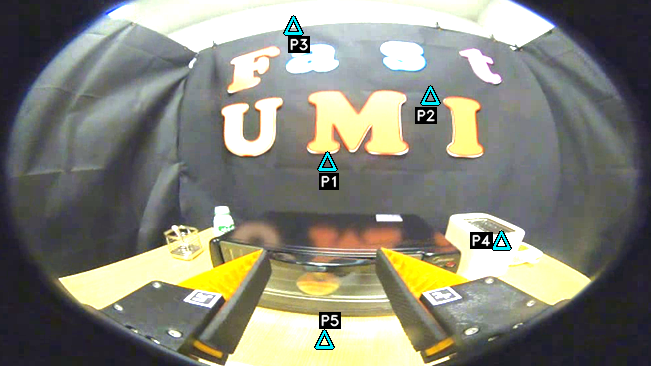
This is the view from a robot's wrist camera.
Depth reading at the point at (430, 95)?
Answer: I'd estimate 0.697 m.
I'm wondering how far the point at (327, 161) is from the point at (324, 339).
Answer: It comes to 0.665 m.
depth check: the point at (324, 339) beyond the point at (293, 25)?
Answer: No
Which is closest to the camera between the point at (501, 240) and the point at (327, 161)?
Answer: The point at (501, 240), I think.
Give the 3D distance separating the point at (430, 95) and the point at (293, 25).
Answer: It's about 0.786 m.
